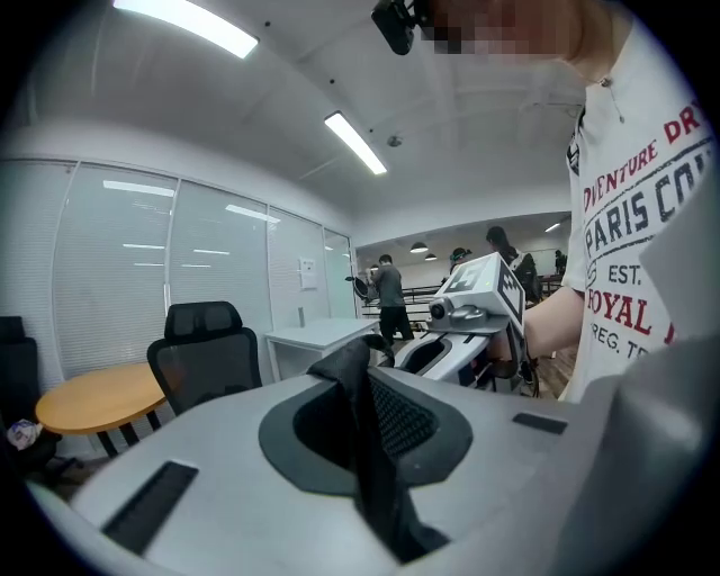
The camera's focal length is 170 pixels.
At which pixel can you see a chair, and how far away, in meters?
[207, 349], 0.60 meters
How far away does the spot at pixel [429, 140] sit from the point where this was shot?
2.17 meters
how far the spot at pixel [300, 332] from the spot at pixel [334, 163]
2.69 meters
